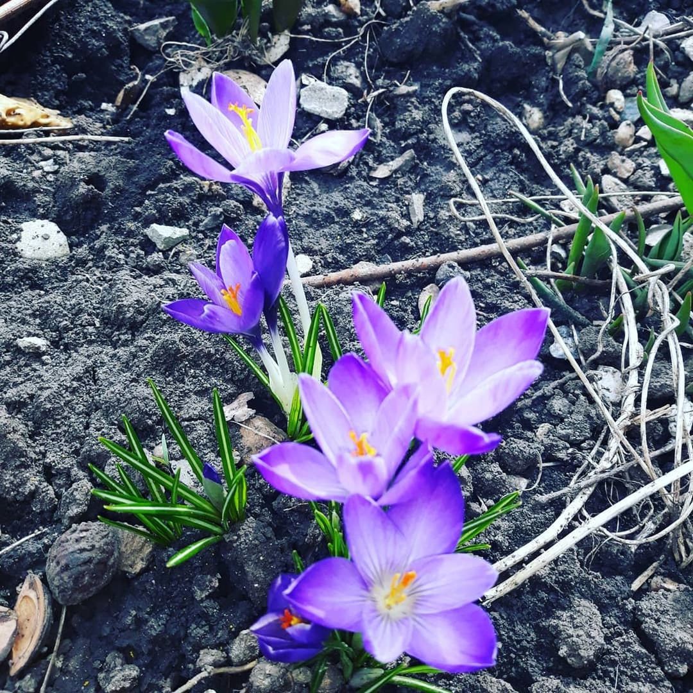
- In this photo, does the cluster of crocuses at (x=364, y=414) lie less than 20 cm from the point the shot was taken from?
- no
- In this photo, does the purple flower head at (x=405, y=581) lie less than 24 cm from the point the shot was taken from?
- no
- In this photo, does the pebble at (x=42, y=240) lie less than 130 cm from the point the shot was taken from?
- yes
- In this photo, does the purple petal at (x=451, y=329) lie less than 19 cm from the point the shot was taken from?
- no
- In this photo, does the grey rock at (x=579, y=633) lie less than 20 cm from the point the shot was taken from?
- no
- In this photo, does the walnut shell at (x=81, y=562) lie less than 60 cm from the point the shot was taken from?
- yes
